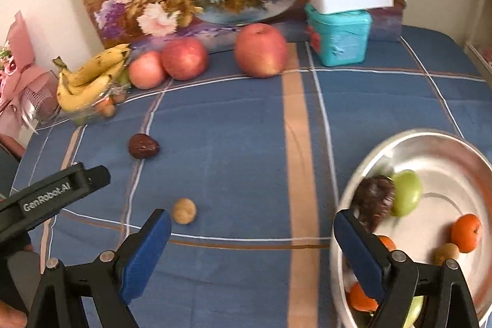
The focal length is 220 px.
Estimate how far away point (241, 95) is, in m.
0.276
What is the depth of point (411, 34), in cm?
29.4
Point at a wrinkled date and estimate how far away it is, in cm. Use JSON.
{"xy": [143, 147], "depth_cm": 24.7}
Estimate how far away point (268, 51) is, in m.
0.250
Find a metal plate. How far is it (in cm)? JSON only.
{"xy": [422, 230], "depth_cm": 14.9}
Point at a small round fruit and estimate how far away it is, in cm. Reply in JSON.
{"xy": [358, 300], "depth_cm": 11.2}
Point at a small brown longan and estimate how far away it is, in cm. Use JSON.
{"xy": [184, 211], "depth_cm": 19.6}
